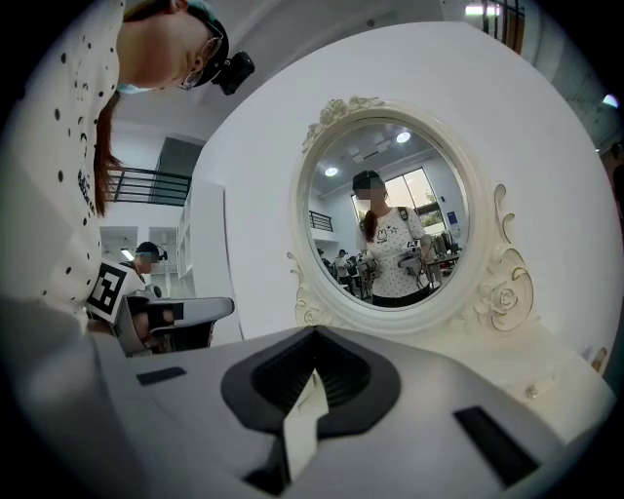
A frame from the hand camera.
**Question:** From where this photo was taken, how far away is point column 279, row 153? In metres, please.
**Answer:** 0.591 metres

**Question:** From where this photo was taken, how far away is point column 287, row 136? In metres, please.
**Answer:** 0.556 metres

**Question:** From where this photo was taken, how far away is point column 390, row 295? In metres, please.
**Answer:** 0.344 metres

